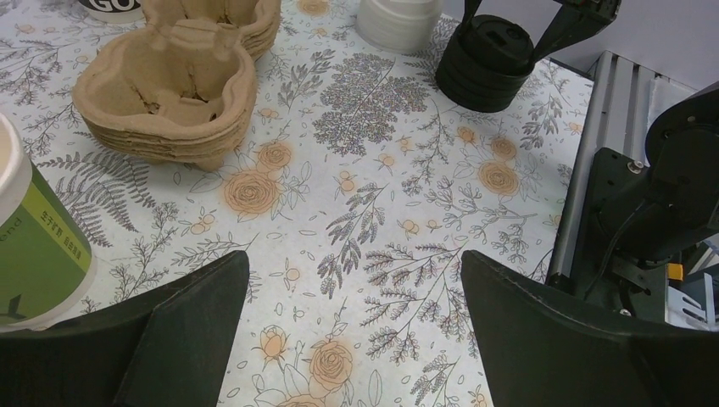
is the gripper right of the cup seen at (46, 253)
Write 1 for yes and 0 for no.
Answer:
1
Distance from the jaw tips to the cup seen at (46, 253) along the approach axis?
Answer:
0.017 metres
